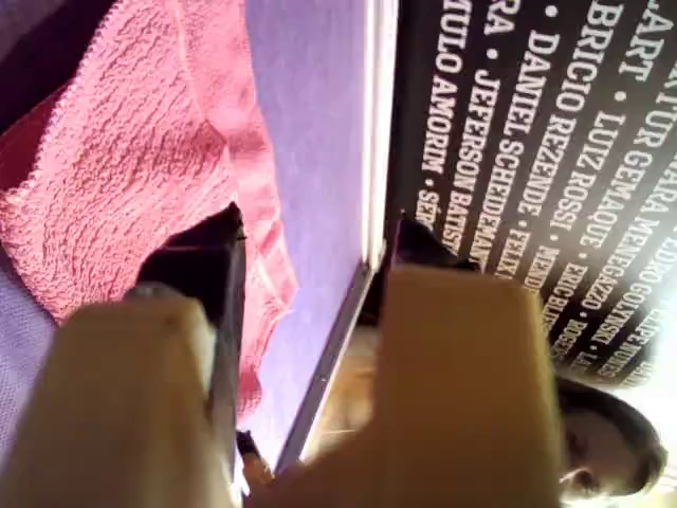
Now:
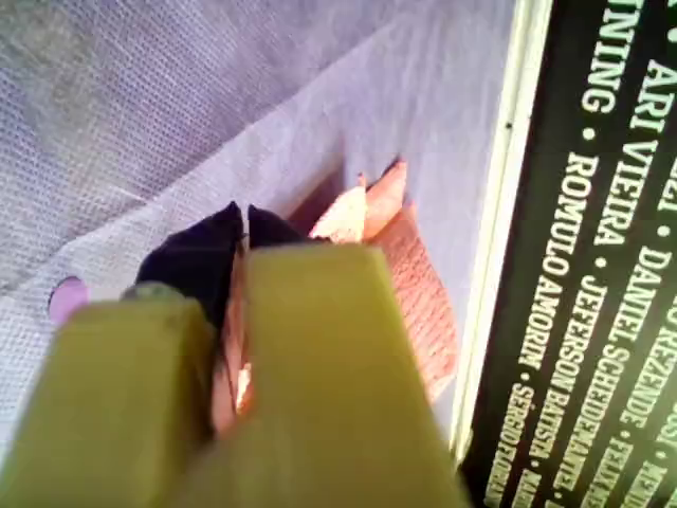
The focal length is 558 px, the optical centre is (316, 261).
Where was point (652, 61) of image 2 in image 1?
out of view
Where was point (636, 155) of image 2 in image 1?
out of view
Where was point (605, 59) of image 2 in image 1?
out of view
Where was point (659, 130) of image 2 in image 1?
out of view
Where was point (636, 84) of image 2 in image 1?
out of view
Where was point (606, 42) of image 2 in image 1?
out of view
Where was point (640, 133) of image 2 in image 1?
out of view
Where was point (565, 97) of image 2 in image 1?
out of view
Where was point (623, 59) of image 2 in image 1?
out of view
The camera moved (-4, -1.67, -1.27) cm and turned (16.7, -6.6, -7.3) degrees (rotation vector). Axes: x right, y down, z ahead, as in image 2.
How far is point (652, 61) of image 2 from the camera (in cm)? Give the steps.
Same point in image 1: out of view, so can't triangulate
Estimated depth ≈ 45.1 cm
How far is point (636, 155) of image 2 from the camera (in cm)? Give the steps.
Same point in image 1: out of view, so can't triangulate
Estimated depth ≈ 49.9 cm
